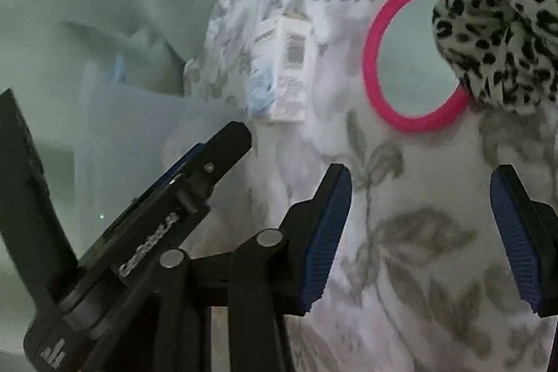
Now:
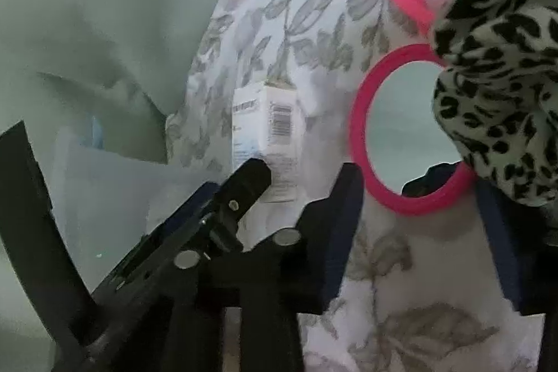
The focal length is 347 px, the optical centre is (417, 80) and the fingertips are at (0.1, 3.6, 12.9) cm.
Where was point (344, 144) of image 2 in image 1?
[352, 67]
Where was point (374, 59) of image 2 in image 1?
out of view
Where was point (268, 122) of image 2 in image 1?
[283, 49]
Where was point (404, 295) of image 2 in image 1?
[394, 202]
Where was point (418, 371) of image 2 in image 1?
[402, 281]
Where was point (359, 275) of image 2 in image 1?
[356, 185]
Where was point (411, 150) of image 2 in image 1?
[414, 77]
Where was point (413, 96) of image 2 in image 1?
[419, 33]
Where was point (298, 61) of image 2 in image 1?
out of view
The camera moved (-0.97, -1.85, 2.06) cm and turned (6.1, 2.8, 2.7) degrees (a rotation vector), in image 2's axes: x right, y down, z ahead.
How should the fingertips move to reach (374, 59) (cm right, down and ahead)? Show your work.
Match in image 1: out of view, so can't triangulate
Depth ≈ 16.8 cm
Right of the camera = (x − centre x) × depth ÷ focal length = (374 − 417) × 16.8 ÷ 347 = -2.1 cm
Down from the camera = (y − centre y) × depth ÷ focal length = (59 − 80) × 16.8 ÷ 347 = -1.0 cm
From the fingertips = (right, down, depth) − fingertips = (-2.1, -1.0, 16.8) − (0.1, 3.6, 12.9) = (-2.2, -4.6, 3.9) cm
Is that point where the fingertips would close? no
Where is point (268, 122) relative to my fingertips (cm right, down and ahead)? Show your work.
Match in image 1: (283, 49)
Lens distortion: too large to triangulate
Depth ≈ 18.4 cm
Right of the camera ≈ -8.5 cm
Down from the camera ≈ 2.4 cm
From the fingertips = (right, down, depth) − fingertips = (-8.5, 2.4, 18.4) − (0.1, 3.6, 12.9) = (-8.6, -1.2, 5.5) cm
Is that point where the fingertips would close? no
